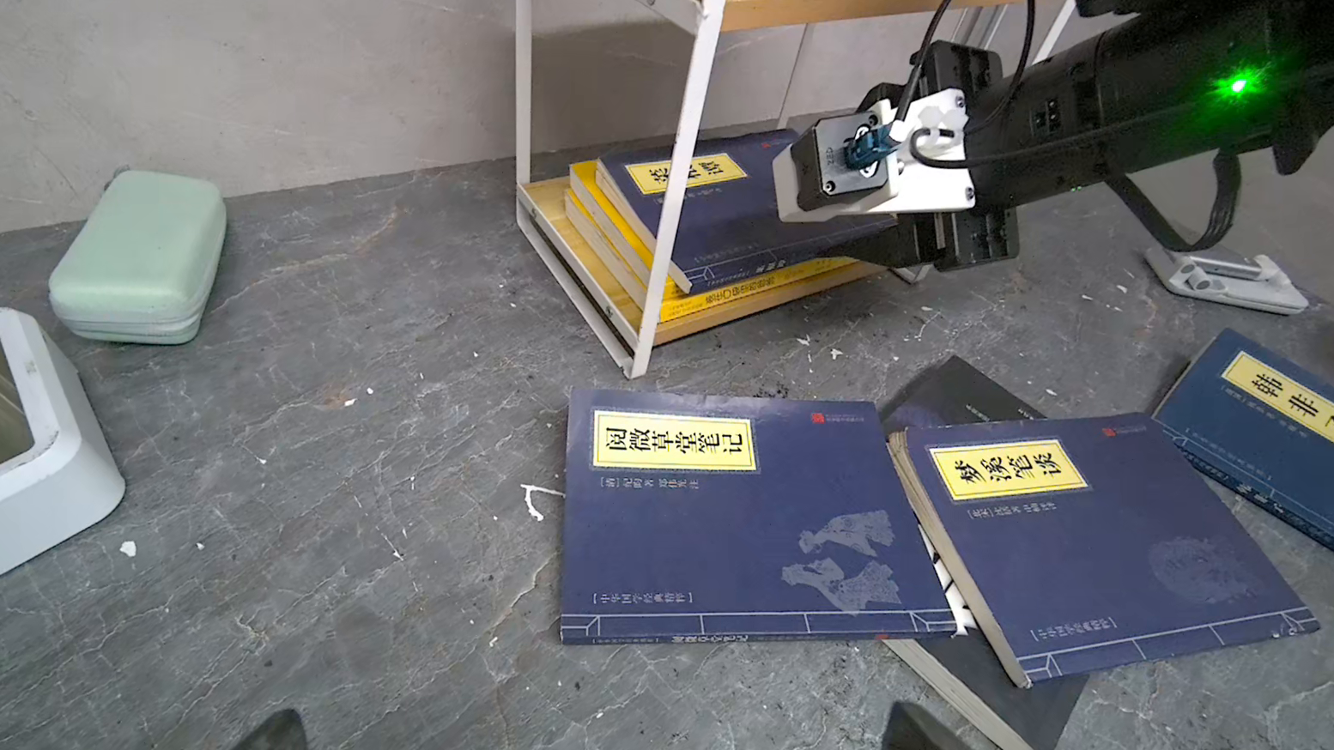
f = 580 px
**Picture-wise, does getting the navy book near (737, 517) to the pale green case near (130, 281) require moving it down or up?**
up

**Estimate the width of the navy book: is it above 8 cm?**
yes

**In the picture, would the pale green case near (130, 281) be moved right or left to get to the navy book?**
right

